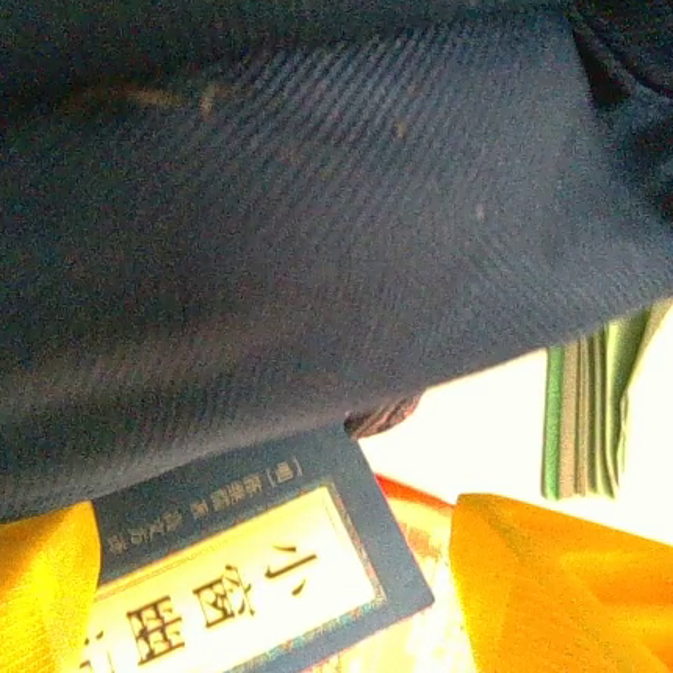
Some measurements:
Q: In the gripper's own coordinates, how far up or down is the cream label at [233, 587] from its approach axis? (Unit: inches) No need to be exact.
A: Move 3 inches down.
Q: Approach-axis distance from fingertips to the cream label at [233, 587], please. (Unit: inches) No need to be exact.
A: About 2 inches, forward only.
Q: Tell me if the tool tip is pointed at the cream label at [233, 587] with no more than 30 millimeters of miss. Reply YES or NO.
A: NO
